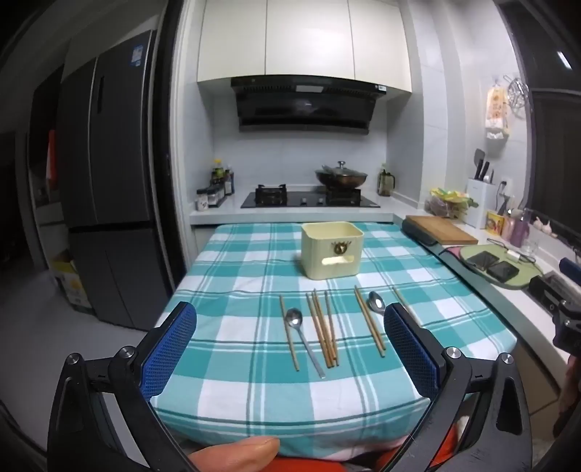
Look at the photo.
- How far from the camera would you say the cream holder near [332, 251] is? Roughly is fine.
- Around 0.59 metres.
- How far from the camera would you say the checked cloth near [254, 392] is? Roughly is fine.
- Around 0.30 metres.
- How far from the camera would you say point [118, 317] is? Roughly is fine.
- Around 1.20 metres.
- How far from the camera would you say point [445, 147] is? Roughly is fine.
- Around 1.02 metres.
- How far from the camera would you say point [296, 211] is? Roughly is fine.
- Around 1.07 metres.
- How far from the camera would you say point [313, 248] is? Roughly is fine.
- Around 0.58 metres.
